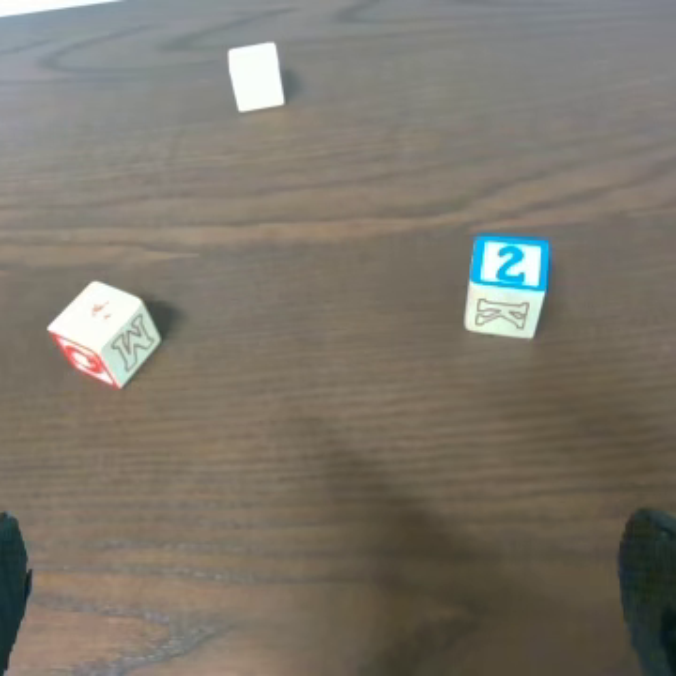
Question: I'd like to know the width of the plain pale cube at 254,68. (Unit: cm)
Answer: 3.1

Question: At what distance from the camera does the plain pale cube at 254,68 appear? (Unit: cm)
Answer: 38.6

